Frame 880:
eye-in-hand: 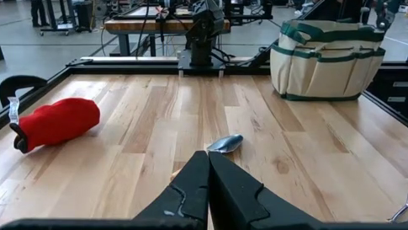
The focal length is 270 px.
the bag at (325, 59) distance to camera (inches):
21.5
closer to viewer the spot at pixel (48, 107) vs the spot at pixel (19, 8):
spot at pixel (48, 107)
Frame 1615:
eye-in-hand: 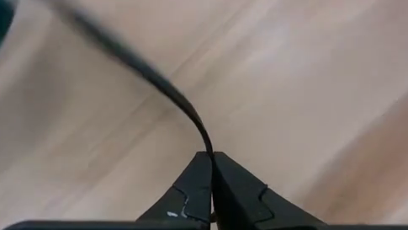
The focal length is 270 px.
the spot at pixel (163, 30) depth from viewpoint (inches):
4.6
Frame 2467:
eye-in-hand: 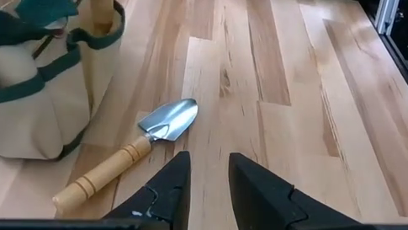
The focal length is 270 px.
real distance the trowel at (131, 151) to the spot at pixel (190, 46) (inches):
7.5
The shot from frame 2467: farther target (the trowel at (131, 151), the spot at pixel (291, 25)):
spot at pixel (291, 25)
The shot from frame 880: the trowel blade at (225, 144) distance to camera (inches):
16.3
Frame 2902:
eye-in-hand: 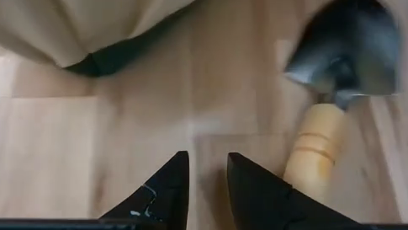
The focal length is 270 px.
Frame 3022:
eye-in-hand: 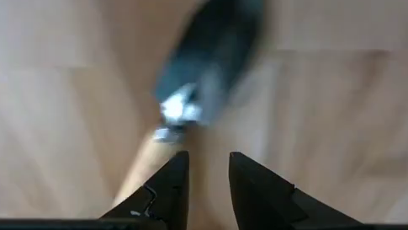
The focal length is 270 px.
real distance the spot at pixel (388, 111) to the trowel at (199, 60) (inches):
3.5
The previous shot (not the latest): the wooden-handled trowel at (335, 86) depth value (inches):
5.2
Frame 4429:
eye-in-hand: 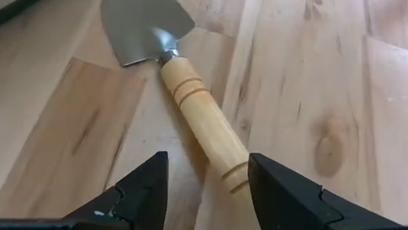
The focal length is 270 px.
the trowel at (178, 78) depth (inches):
5.7
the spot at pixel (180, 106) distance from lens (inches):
5.7
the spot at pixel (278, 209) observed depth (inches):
3.1
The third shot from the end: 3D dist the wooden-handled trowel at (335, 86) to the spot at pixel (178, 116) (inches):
2.9
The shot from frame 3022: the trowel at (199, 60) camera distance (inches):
4.8
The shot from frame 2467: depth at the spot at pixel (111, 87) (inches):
11.9
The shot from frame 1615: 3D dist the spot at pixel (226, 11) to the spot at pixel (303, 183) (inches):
3.5
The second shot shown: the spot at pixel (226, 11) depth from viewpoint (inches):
4.7
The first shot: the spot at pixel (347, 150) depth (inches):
17.2
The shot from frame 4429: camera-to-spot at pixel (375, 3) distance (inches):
8.9
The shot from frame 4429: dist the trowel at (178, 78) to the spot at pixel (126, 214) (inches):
3.8
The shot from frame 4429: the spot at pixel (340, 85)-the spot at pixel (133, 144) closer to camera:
spot at pixel (133, 144)
